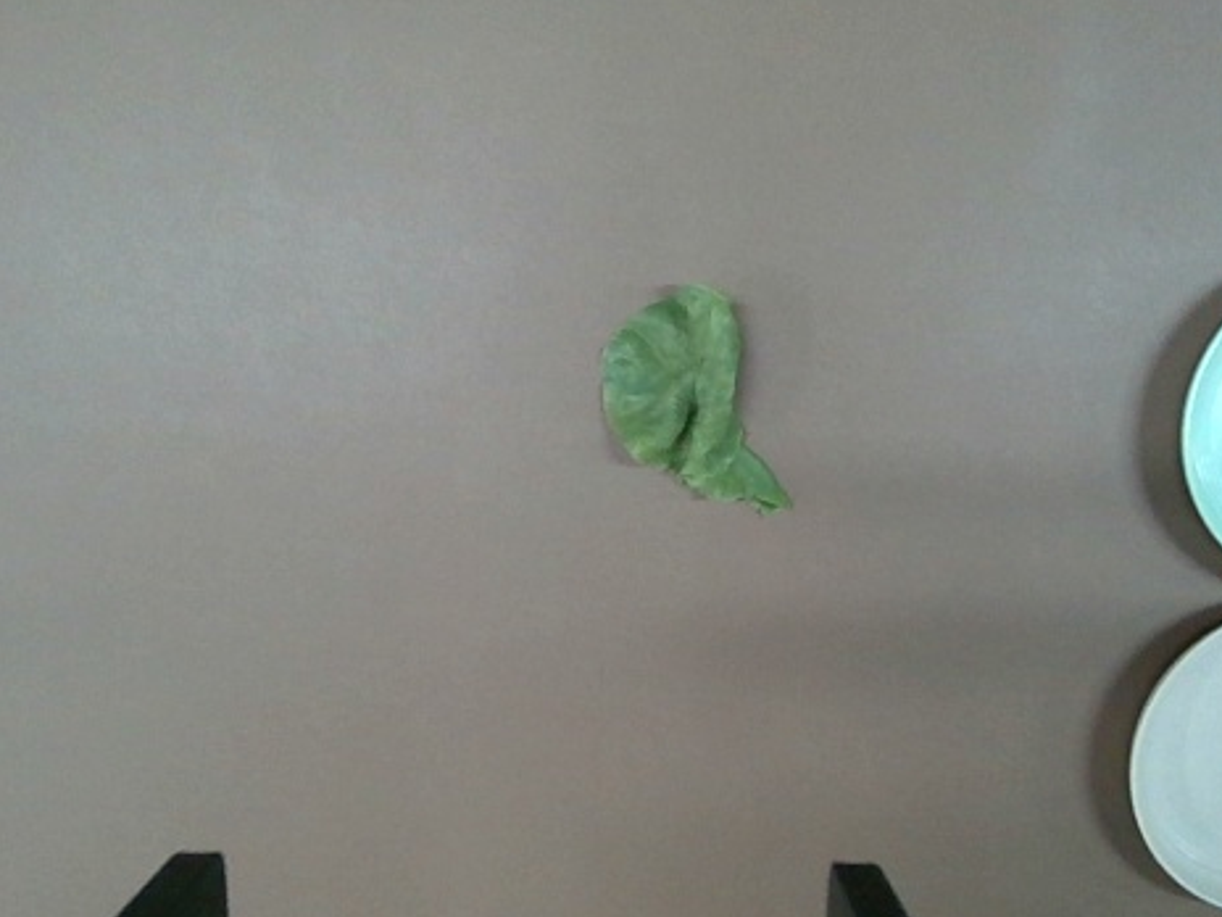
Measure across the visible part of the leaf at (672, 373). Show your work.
Real size ≈ 11.4 cm
Edge pixels: (652, 306), (709, 496)
Size in the image = √((709 − 652)² + (496 − 306)²) = 198 px
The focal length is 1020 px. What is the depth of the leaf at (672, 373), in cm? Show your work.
Distance from the camera = focal length × real size / size in the image = 1020 × 11.4 / 198 = 58.7 cm
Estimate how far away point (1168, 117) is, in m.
0.568
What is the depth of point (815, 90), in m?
0.569
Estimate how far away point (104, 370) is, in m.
0.599
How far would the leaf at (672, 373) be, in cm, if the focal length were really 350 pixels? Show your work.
Distance from the camera = focal length × real size / size in the image = 350 × 11.4 / 198 = 20.2 cm
